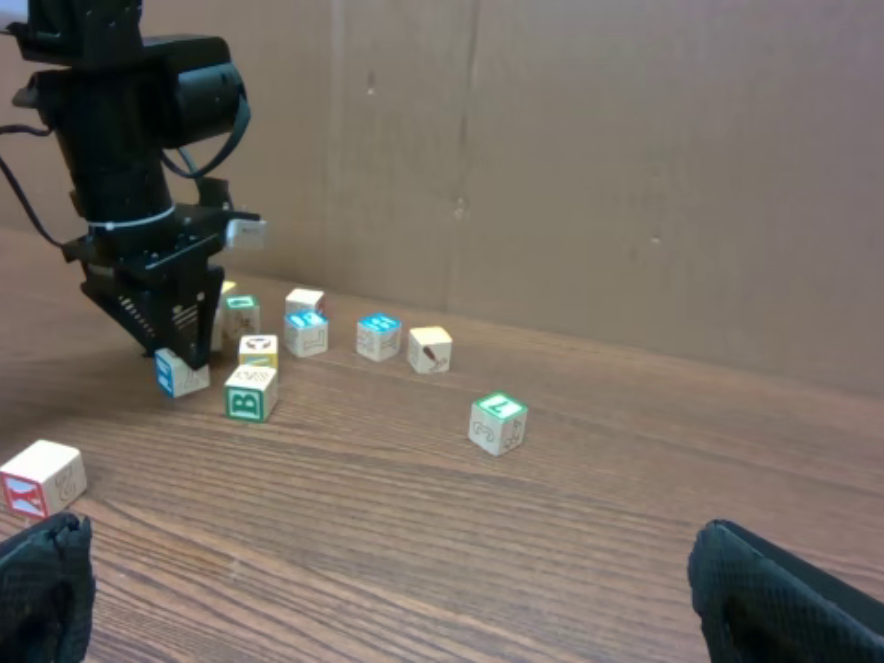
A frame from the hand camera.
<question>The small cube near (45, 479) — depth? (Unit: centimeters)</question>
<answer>Somewhere near 33.0 centimetres.</answer>
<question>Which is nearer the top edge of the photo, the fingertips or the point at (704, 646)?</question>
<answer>The fingertips are nearer the top of the photo than the point at (704, 646).</answer>
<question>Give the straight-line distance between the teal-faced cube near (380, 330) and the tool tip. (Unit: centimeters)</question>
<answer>43.7 centimetres away.</answer>
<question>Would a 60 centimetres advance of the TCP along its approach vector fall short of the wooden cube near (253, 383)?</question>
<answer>No.</answer>
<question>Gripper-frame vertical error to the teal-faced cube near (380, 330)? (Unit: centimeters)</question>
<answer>Move the gripper 15.0 centimetres down.</answer>
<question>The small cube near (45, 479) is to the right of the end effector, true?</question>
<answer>No.</answer>
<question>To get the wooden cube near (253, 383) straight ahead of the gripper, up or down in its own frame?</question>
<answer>It's down.</answer>
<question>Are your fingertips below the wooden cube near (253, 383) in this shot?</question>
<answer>Yes.</answer>
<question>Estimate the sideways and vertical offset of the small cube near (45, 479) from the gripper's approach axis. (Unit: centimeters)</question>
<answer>The gripper should go 20.2 centimetres left and 14.2 centimetres down.</answer>
